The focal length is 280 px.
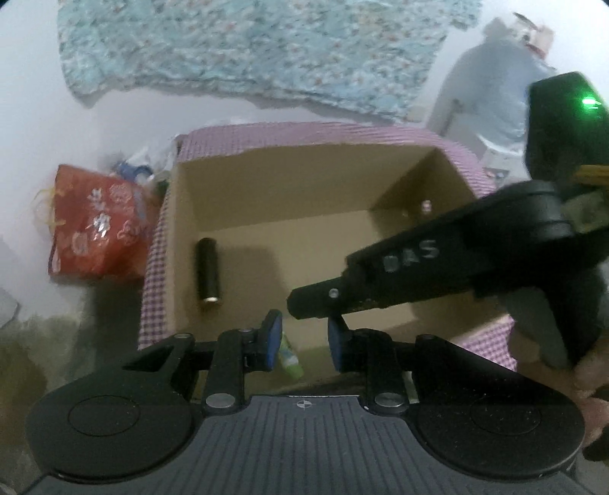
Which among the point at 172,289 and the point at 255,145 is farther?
the point at 255,145

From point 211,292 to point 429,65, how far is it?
970 mm

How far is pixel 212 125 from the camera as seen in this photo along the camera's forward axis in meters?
0.88

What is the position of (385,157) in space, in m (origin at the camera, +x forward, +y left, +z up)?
(0.299, -0.088, 0.104)

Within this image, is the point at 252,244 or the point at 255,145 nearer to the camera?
the point at 252,244

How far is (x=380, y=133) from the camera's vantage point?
48.4 cm

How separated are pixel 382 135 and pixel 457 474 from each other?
1.725ft

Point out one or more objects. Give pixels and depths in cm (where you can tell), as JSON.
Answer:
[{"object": "red bag", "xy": [96, 229], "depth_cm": 52.6}, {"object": "black cylinder", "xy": [207, 270], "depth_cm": 27.8}, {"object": "green tube", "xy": [291, 356]}, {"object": "checked cloth", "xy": [152, 273], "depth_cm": 29.1}, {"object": "cardboard box", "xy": [273, 167], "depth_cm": 27.5}]

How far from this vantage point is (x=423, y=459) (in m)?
0.04

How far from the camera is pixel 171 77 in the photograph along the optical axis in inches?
26.94

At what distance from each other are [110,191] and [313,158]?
646 mm

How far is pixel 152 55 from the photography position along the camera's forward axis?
603 mm

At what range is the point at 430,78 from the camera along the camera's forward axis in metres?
0.82

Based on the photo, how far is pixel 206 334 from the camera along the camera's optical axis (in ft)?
0.85

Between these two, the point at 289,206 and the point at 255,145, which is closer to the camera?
the point at 289,206

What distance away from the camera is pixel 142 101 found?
0.74m

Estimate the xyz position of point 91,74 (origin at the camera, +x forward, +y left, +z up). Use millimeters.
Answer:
(560, 656, 542)

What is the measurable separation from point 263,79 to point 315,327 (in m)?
0.78
